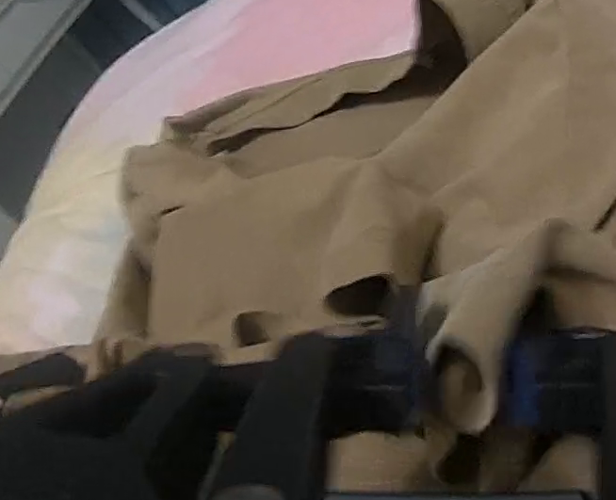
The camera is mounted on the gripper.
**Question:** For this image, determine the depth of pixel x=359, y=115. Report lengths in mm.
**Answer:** about 284 mm

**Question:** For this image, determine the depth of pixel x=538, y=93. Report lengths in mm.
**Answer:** about 202 mm

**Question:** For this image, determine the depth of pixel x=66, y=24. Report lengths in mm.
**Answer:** about 1534 mm

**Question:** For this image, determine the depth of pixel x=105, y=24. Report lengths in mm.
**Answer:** about 1900 mm

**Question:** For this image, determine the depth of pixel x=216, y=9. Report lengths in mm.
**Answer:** about 562 mm

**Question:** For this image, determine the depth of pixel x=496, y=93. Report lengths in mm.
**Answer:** about 208 mm

